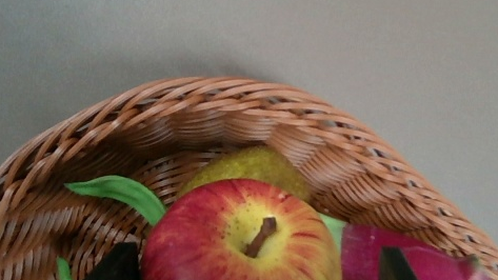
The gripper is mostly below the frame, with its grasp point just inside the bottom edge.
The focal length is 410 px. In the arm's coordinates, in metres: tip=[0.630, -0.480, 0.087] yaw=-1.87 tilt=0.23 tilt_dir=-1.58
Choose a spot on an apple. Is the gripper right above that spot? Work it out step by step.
Apple: at (241, 274)
Where the gripper would land: (259, 269)
Offset right in the image ≈ -0.011 m
Offset up in the image ≈ 0.012 m
Image right, in the arm's axes = (cos(yaw), sin(yaw)) = (cos(-1.87), sin(-1.87)) = (-0.295, -0.956)
Image up, in the arm's axes = (-sin(yaw), cos(yaw)) = (0.956, -0.295)
Move = offset right * image right + offset up * image up = -0.011 * (-0.295, -0.956) + 0.012 * (0.956, -0.295) = (0.015, 0.007) m
Goal = tip + move = (0.630, -0.480) + (0.015, 0.007) = (0.645, -0.473) m
Length of the move = sqrt(0.015^2 + 0.007^2) = 0.017 m
Lined up (within 0.02 m)? 0.017 < 0.02, so yes
